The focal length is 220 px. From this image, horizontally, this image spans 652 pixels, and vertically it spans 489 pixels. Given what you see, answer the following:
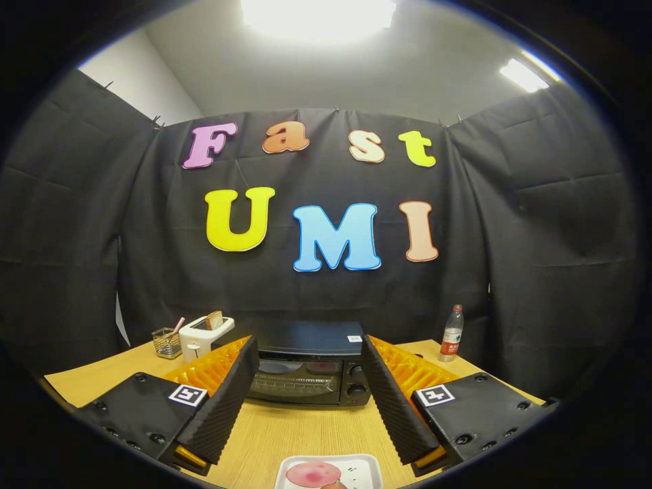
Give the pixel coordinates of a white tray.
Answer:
(366, 468)

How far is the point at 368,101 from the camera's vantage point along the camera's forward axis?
1.40 m

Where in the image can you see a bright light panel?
(320,15)

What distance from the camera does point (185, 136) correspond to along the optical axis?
939 mm

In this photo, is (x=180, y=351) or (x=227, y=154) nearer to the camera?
(x=180, y=351)

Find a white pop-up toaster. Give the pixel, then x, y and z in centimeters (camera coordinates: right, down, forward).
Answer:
(204, 334), at (-30.8, 26.1, 46.1)

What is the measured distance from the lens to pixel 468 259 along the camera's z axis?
87.0 centimetres

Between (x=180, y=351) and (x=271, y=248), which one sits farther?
(x=271, y=248)

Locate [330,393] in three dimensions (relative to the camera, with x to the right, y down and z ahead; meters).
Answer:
(0.014, 0.337, 0.347)

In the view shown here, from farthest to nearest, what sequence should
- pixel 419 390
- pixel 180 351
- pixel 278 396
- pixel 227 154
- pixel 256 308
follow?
pixel 227 154, pixel 256 308, pixel 180 351, pixel 278 396, pixel 419 390

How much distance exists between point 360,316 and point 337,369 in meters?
0.50

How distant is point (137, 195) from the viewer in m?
0.82

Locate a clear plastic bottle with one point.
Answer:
(452, 333)

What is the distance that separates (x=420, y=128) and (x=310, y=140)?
0.68m

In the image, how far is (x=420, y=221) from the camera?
3.084ft

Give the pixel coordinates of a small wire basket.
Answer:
(168,343)

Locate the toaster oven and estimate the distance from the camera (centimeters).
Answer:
[309, 367], 35.0 centimeters

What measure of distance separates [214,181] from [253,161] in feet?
0.70

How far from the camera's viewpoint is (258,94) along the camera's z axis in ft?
4.89

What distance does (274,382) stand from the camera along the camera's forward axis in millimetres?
350

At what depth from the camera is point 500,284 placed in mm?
721

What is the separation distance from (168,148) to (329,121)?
922 mm

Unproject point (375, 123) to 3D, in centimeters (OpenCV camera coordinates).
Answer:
(28.3, -77.4, 105.5)
